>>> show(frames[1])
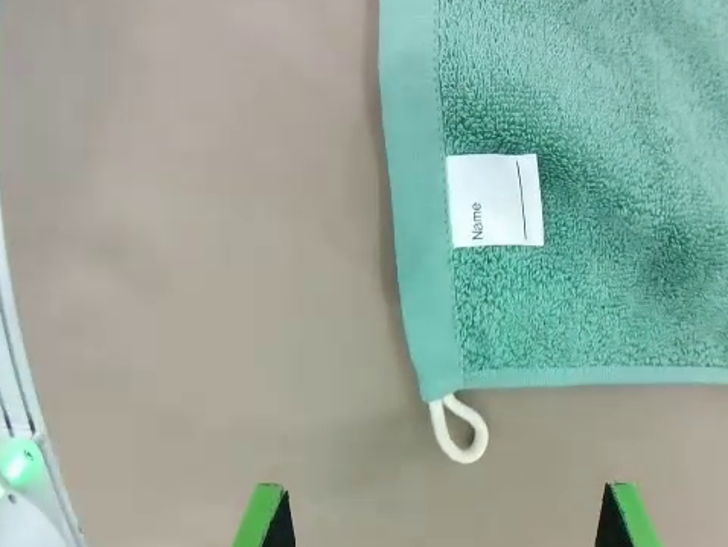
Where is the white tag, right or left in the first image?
Right.
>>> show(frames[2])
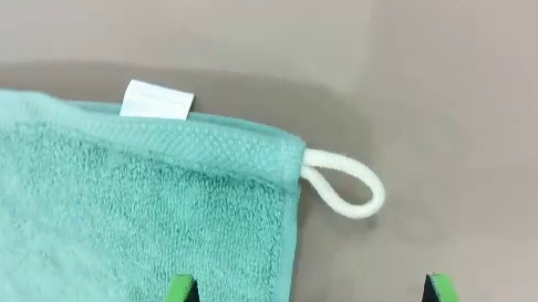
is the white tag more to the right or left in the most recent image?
Left.
